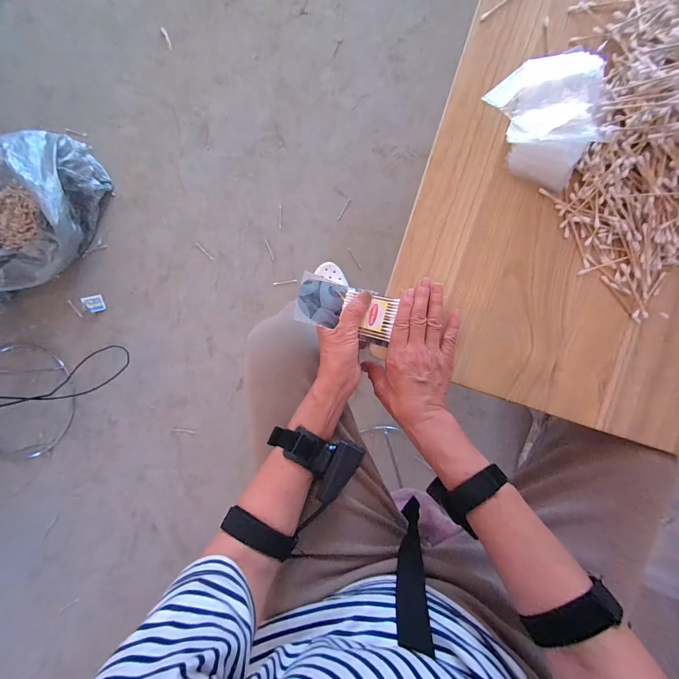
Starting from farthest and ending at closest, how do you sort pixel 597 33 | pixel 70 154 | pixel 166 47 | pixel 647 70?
pixel 166 47 → pixel 70 154 → pixel 597 33 → pixel 647 70

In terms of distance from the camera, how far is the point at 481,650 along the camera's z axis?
270mm

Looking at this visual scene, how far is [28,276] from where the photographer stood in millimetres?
885

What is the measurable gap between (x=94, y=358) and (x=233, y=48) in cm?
107.7

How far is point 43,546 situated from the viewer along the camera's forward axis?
954mm

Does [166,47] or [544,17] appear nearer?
[544,17]

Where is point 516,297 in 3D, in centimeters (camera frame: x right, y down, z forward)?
(22.5, -5.3, 38.2)

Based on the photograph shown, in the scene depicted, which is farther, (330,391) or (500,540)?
(330,391)

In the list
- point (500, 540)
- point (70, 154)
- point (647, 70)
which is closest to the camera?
point (500, 540)

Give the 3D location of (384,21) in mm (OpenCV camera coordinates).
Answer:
(138, -973, 921)

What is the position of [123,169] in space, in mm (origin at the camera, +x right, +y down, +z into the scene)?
(-678, -535, 946)

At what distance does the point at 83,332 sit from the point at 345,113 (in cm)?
105.0

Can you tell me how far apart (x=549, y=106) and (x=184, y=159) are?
3.268 ft

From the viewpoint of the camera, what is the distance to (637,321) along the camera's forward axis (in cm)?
36.9

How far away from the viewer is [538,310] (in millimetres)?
382

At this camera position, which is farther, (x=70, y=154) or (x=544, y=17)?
(x=70, y=154)

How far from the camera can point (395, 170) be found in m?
0.910

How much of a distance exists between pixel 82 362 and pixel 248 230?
0.638m

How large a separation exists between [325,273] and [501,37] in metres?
0.565

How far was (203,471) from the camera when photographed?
3.031 feet

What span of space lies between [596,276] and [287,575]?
0.522 m

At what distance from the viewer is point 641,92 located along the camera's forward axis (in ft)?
1.117

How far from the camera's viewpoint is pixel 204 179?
3.120 ft
